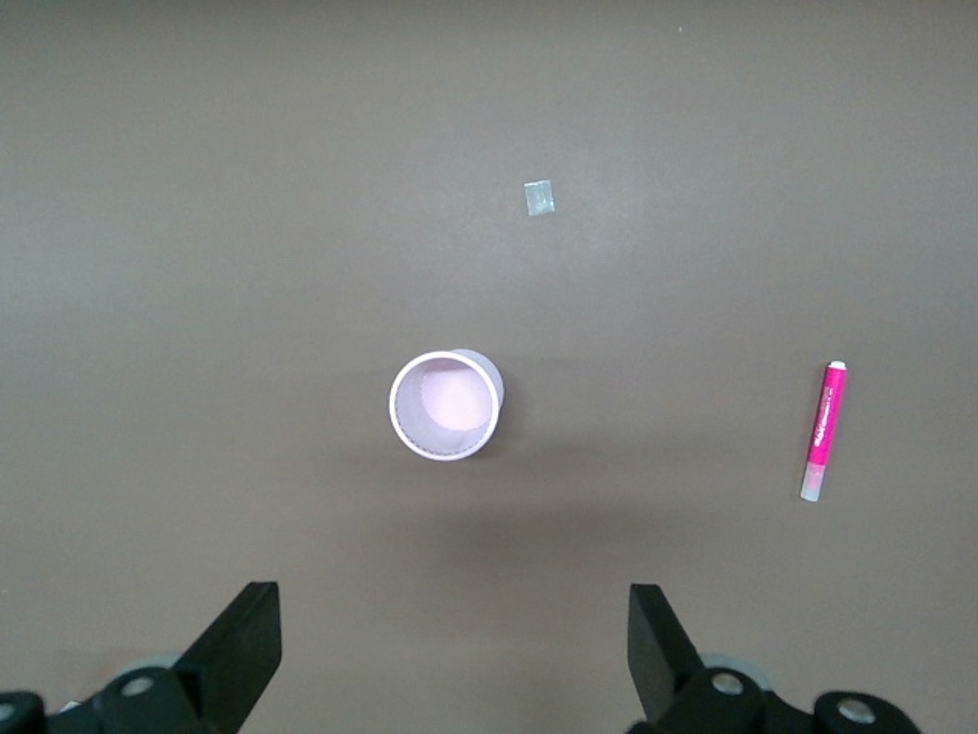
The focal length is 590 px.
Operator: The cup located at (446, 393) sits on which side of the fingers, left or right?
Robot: Going by the photo, left.
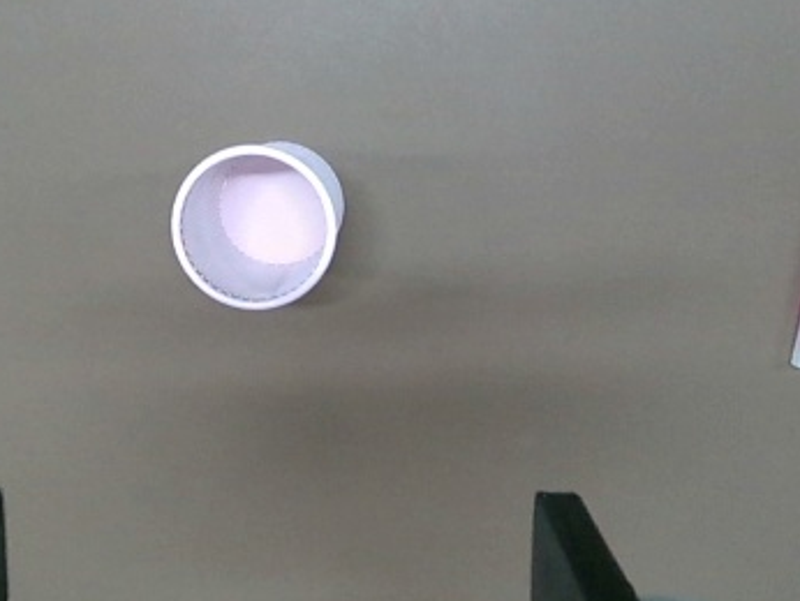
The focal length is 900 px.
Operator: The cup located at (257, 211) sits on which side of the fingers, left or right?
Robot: Going by the photo, left.
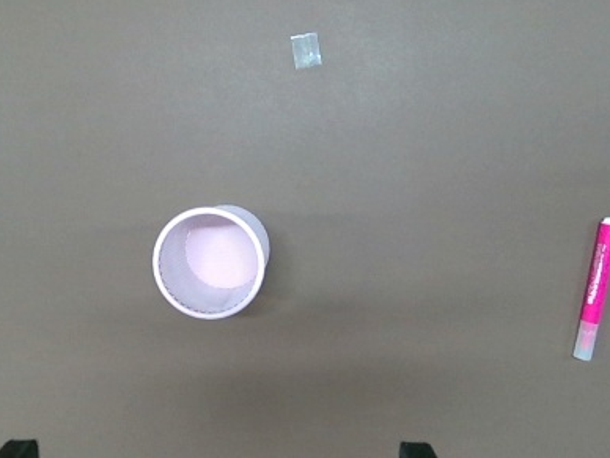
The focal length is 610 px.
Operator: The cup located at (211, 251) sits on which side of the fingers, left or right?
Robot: Going by the photo, left.
